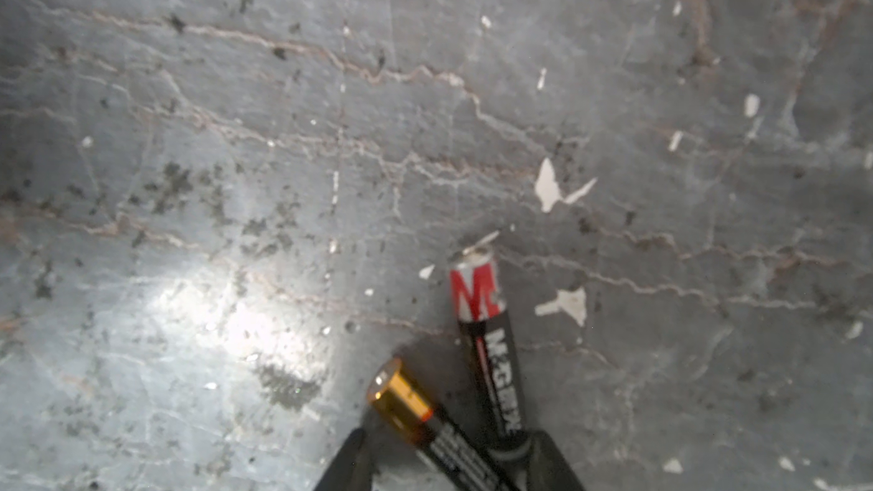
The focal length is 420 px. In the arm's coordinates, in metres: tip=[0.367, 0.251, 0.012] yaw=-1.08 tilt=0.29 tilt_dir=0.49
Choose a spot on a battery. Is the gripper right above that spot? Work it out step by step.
Battery: at (419, 418)
Going straight down, the gripper lands at: (446, 449)
Error right in the image ≈ -0.006 m
Error up in the image ≈ 0.011 m
Image right, in the arm's axes = (cos(yaw), sin(yaw)) = (cos(-1.08), sin(-1.08)) = (0.471, -0.882)
Image up, in the arm's axes = (-sin(yaw), cos(yaw)) = (0.882, 0.471)
Move = error right × image right + error up × image up = -0.006 × (0.471, -0.882) + 0.011 × (0.882, 0.471) = (0.007, 0.010) m
Target = tip + move = (0.367, 0.251) + (0.007, 0.010) = (0.374, 0.261) m
Length of the move = √(0.007² + 0.010²) = 0.012 m
Lined up (within 0.02 m)? 0.012 < 0.02, so yes
